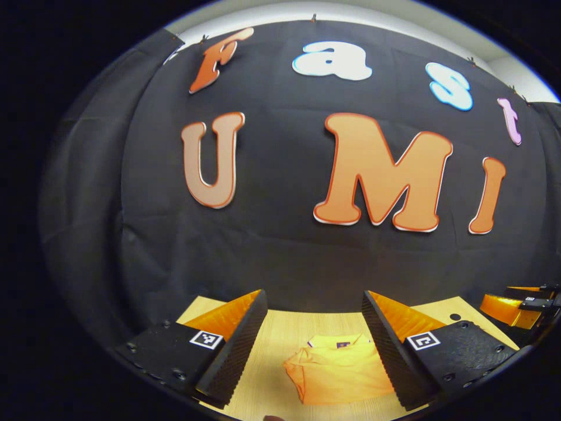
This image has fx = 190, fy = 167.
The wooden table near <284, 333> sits 46.5 centimetres from the camera.
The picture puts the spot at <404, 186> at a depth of 39.1 centimetres.
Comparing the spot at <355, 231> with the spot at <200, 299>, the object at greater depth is the spot at <200, 299>.
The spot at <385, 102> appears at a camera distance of 35.2 centimetres.
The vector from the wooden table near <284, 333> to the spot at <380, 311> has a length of 52.2 centimetres.
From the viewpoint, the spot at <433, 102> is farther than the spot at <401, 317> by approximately 22.9 centimetres.
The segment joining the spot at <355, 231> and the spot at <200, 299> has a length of 64.7 centimetres.
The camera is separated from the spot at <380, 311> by 9.1 centimetres.
